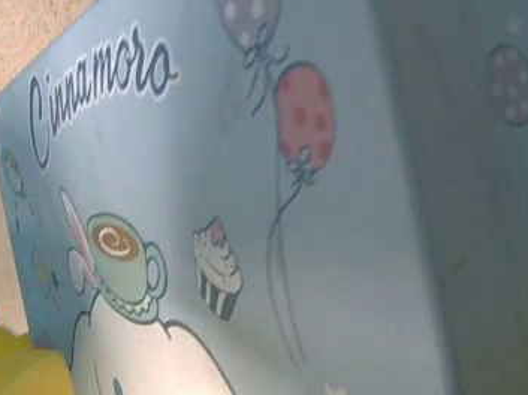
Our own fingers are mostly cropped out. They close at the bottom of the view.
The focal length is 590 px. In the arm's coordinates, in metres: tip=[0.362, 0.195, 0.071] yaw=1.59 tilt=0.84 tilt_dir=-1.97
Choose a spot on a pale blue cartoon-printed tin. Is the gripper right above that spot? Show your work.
Pale blue cartoon-printed tin: at (328, 171)
Where the gripper would land: (360, 379)
Offset right in the image ≈ 0.012 m (measured in the arm's xy plane; from this camera angle, the point appears left of the landing spot)
Offset up in the image ≈ 0.037 m
Image right, in the arm's axes = (cos(yaw), sin(yaw)) = (cos(1.59), sin(1.59)) = (-0.019, 1.000)
Image up, in the arm's axes = (-sin(yaw), cos(yaw)) = (-1.000, -0.019)
Move = offset right · image right + offset up · image up = 0.012 · (-0.019, 1.000) + 0.037 · (-1.000, -0.019) = (-0.037, 0.011) m
New position = tip + move = (0.362, 0.195) + (-0.037, 0.011) = (0.325, 0.206) m
Length of the move = √((-0.037)² + 0.011²) = 0.039 m
Lined up (within 0.02 m)? 0.039 ≥ 0.02, so no
